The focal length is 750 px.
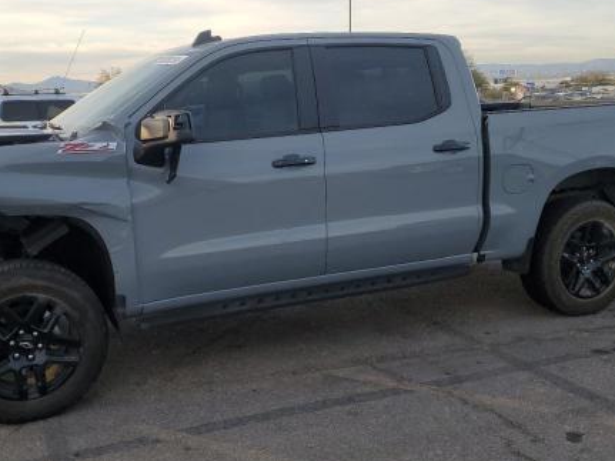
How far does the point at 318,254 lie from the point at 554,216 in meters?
1.97

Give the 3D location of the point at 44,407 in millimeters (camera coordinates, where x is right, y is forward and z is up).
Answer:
(-1396, 3881, -942)

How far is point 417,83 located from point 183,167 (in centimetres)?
177

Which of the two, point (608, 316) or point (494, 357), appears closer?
point (494, 357)

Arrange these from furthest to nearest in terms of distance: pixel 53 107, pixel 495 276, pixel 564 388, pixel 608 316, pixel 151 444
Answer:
pixel 53 107 > pixel 495 276 > pixel 608 316 > pixel 564 388 > pixel 151 444

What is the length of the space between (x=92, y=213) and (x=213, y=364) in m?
1.37

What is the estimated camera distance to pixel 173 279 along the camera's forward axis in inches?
165

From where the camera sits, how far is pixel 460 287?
6547 mm

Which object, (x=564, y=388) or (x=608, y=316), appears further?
(x=608, y=316)

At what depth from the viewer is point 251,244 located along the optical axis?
4.36m

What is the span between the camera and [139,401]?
417cm

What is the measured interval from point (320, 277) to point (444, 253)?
0.94 m

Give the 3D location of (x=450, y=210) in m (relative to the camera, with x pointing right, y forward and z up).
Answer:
(0.93, 4.98, 0.13)

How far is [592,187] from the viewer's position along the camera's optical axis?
5817 mm

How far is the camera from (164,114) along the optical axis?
389 cm

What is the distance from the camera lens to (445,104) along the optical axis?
501 centimetres

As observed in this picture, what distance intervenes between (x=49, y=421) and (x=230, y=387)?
1048 mm

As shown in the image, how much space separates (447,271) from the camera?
5.12m

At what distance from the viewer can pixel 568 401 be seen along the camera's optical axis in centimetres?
421

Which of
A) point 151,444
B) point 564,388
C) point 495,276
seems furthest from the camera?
point 495,276

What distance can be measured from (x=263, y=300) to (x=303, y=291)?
0.28 metres

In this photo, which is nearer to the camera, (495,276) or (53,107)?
(495,276)

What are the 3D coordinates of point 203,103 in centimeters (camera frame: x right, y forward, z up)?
(-60, 429, 73)
